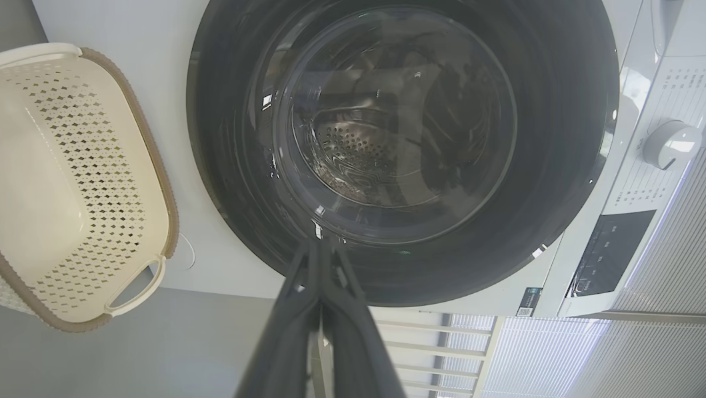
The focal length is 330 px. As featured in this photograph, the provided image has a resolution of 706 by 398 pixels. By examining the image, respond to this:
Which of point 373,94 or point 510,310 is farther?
point 510,310

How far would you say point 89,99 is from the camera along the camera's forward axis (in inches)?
14.42

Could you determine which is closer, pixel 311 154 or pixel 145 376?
pixel 311 154

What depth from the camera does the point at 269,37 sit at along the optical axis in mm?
327

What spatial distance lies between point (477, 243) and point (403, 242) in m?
0.09

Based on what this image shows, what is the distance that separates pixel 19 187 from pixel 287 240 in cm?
33.8

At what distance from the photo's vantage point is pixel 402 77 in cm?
36.9

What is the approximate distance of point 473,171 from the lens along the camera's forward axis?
0.41m

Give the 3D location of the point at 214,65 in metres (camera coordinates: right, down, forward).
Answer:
(-0.149, -0.144, 0.334)

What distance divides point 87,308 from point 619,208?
0.65m

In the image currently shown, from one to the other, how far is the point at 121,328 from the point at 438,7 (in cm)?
66.8

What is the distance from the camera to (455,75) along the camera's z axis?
1.188ft

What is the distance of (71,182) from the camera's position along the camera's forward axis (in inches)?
16.49

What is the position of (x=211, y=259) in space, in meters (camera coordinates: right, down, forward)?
(-0.236, 0.101, 0.530)

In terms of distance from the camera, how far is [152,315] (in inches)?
23.91

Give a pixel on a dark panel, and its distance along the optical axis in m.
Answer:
(609,253), 0.467 m

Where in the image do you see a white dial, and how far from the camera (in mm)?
(673,145), 367 mm

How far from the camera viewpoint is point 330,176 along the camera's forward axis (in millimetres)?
439
